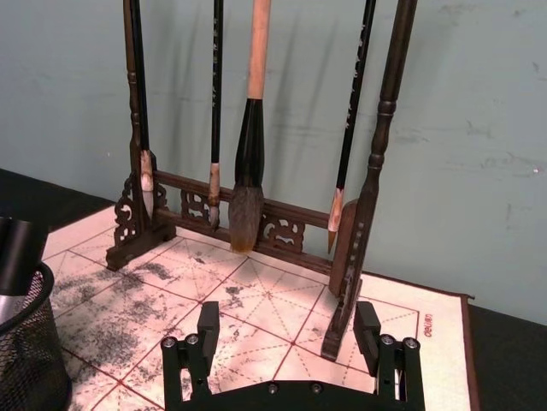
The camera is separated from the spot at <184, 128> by 45.2 centimetres.
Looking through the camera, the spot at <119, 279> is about 35.7 centimetres away.
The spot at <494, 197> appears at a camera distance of 33.3 centimetres.
